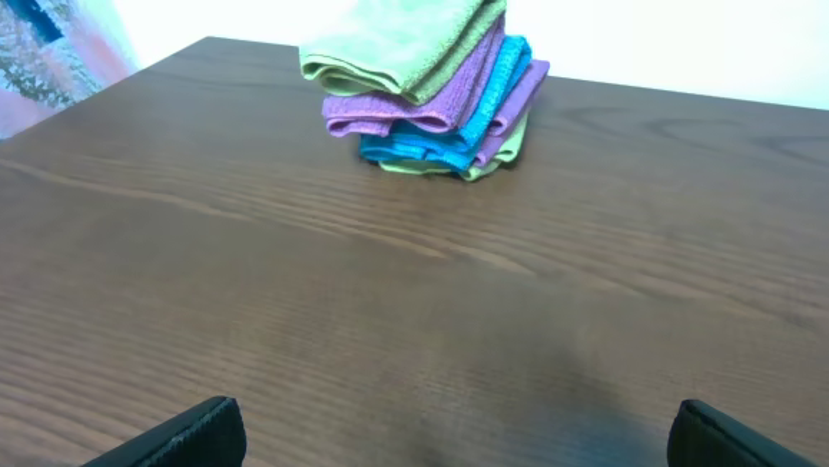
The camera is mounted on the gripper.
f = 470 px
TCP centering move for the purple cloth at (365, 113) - left: 6.5cm; up: 1.6cm
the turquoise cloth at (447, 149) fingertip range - 29.9cm
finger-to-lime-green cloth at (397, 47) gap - 29.1cm
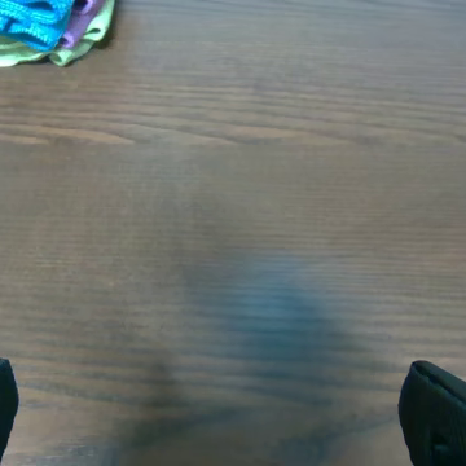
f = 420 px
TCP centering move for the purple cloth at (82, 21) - left: 10.4cm; up: 7.8cm
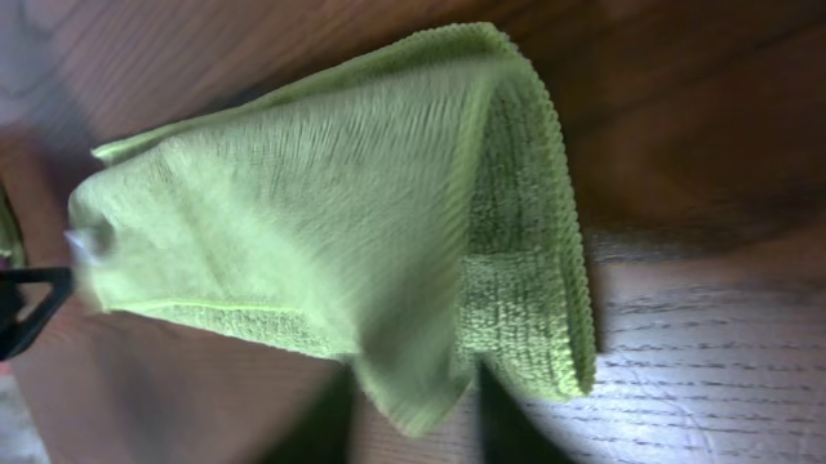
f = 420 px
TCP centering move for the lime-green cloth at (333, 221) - left: 2.4cm; up: 2.0cm
